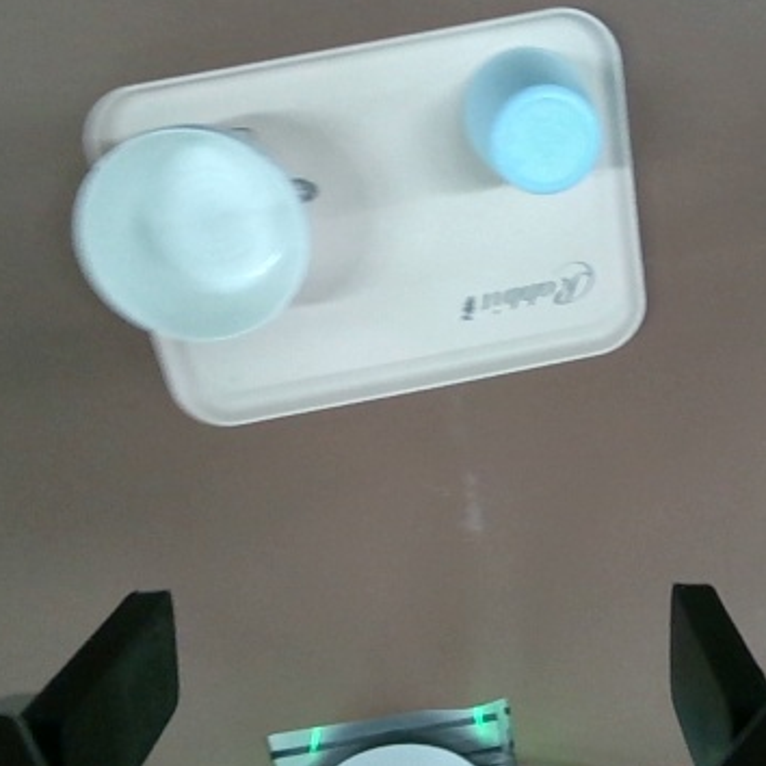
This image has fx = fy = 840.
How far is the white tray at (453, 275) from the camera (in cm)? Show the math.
Actual size ≈ 21.9 cm
Edges: (343, 49), (406, 389)
Size in pixels = sqrt((406 - 343)^2 + (389 - 49)^2) = 346 px
Distance from the camera = focal length * actual size / size in pixels = 840 * 21.9 / 346 = 53.2 cm
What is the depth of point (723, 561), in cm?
63.9
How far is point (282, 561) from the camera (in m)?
0.599
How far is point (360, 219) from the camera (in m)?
0.513
